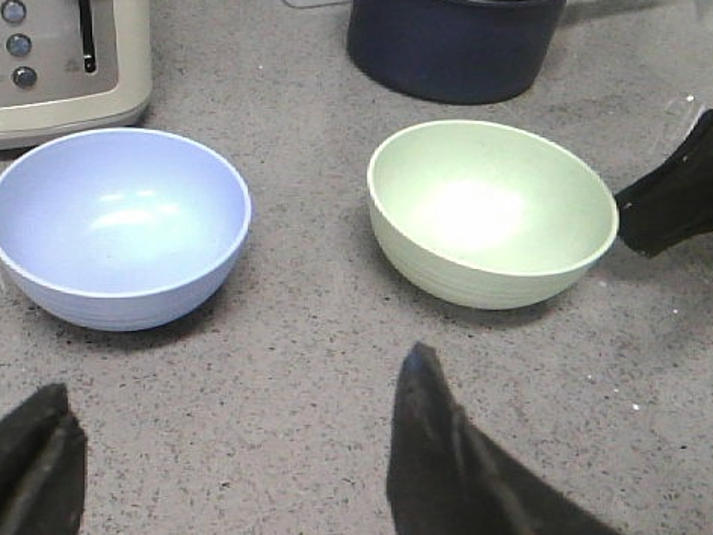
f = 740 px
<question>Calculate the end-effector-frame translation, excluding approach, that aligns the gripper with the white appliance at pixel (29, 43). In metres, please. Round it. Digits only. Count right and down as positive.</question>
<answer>[-0.12, -0.05]</answer>
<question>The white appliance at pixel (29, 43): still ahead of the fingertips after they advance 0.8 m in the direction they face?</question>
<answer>No</answer>
